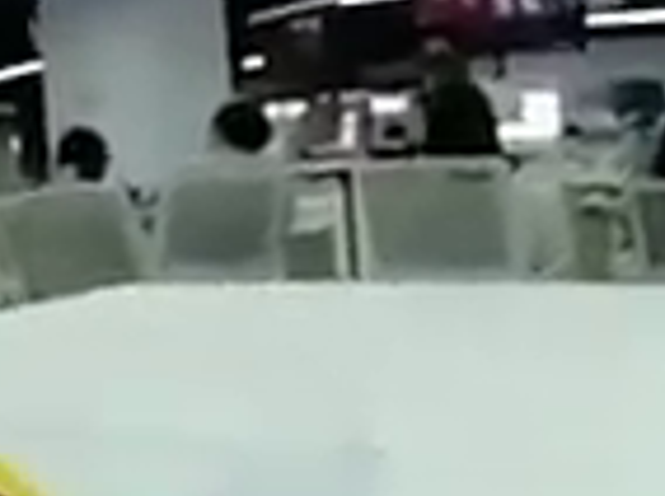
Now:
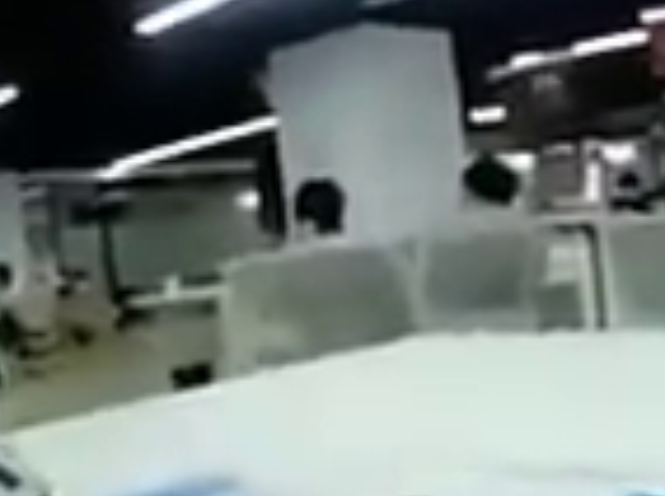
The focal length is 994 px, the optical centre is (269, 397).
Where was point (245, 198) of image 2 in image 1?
[11, 143]
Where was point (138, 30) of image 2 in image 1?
out of view
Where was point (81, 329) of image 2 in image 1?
out of view
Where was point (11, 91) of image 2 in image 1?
out of view
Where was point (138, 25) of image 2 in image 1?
out of view
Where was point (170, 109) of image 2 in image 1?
out of view
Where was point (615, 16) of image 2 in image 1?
out of view
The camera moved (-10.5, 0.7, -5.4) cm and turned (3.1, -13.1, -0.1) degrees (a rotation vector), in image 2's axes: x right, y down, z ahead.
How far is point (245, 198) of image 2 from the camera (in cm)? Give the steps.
In image 1: (11, 143)
Lens distortion: too large to triangulate
Estimated depth ≈ 521.5 cm
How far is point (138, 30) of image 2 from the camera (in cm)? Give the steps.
In image 1: out of view, so can't triangulate
Estimated depth ≈ 505.0 cm
